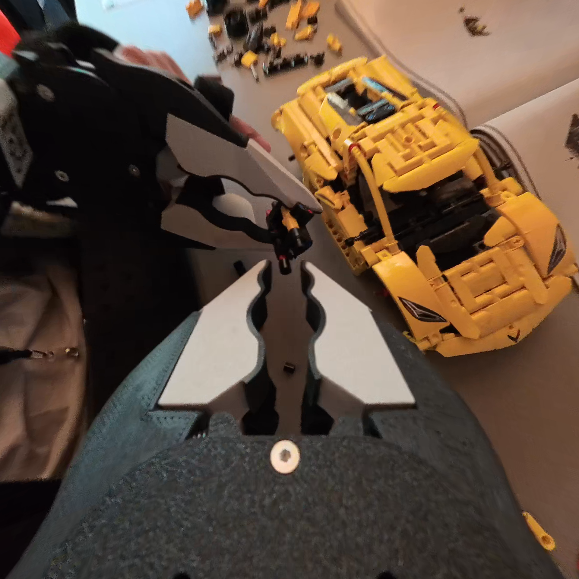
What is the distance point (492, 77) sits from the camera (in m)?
0.233

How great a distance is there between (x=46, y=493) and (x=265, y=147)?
0.284 meters

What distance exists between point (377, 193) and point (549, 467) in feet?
0.694

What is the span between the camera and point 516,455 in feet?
0.534

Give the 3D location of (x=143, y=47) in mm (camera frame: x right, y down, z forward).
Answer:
(-205, -339, 341)

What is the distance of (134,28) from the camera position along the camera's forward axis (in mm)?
355

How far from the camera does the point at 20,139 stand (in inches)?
4.54

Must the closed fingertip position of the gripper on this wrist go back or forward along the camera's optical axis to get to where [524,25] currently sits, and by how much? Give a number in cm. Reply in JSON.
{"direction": "forward", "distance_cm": 9.9}

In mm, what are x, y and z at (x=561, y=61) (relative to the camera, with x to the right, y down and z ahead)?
(252, -211, 225)

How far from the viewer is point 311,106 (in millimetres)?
203

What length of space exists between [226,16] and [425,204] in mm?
370

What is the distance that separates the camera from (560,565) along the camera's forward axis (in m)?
0.145

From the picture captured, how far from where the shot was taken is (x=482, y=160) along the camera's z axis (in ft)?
0.538

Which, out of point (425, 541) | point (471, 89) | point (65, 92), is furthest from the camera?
point (471, 89)

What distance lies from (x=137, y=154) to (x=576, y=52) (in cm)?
38.8

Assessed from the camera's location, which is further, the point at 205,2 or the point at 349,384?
the point at 205,2

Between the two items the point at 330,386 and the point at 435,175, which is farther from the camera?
the point at 435,175

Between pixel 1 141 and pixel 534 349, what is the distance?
1.063ft

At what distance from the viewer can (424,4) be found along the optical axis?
0.285m

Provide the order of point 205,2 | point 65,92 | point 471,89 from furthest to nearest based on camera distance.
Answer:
point 205,2, point 471,89, point 65,92

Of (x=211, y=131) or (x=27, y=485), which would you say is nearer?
(x=211, y=131)

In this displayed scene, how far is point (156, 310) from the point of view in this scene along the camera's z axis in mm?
207

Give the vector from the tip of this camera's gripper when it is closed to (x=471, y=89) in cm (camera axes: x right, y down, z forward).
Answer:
(17.4, -17.6, 8.0)

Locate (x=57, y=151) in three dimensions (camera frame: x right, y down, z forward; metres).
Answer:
(-0.124, -0.074, 0.130)

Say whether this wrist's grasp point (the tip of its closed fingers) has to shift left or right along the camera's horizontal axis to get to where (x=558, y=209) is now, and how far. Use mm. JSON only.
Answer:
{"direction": "right", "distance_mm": 214}

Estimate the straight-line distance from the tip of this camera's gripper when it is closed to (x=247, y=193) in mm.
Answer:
135

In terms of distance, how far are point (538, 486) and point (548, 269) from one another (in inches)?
5.52
